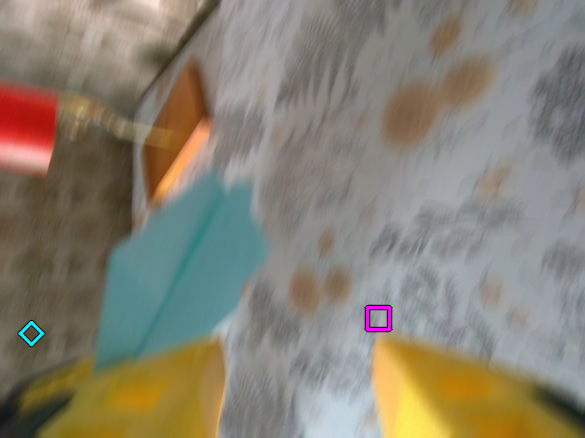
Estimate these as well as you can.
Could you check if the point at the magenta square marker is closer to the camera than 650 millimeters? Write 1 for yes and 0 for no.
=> 1
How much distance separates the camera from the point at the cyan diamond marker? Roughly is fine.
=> 636 millimeters
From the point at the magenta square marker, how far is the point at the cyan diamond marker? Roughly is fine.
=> 668 millimeters
